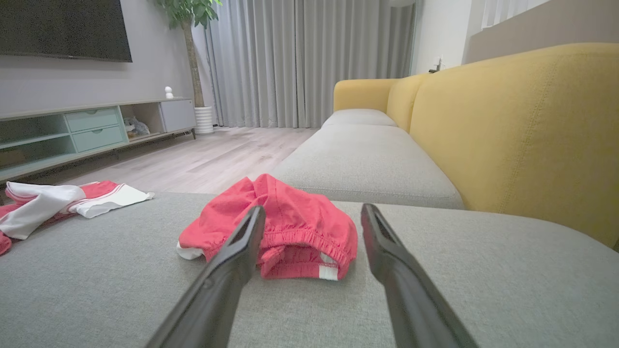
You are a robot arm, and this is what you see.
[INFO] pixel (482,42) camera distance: 128 cm
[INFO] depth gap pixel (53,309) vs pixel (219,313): 17 cm
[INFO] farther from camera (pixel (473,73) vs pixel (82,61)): Pixel (82,61)
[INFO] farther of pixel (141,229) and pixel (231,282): Pixel (141,229)
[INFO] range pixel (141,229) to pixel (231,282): 37 cm
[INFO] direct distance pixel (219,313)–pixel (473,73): 96 cm
